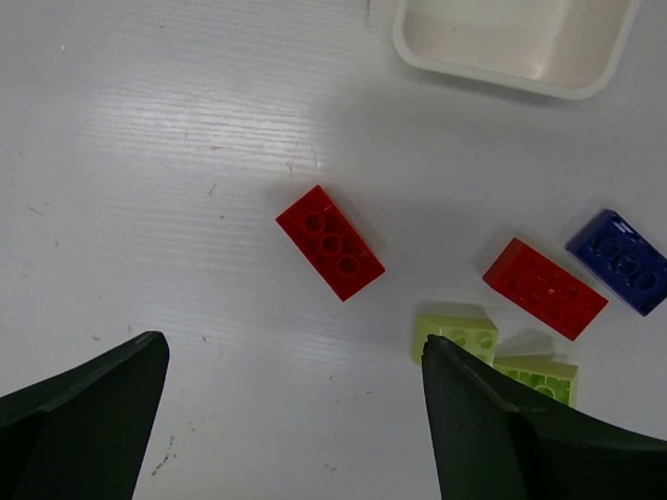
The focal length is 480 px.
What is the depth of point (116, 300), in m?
0.315
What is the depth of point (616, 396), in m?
0.314
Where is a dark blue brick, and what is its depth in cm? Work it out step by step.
Location: (626, 262)
Opposite edges: (586, 226), (665, 299)
Size in the image = √((665 − 586)² + (299 − 226)²) = 108 px
Actual size ≈ 6.6 cm
Depth = focal length × actual size ÷ size in the image = 480 × 6.6 ÷ 108 = 29.3 cm
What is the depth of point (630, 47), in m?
0.252
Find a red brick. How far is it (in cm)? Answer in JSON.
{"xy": [330, 243], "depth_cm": 27.4}
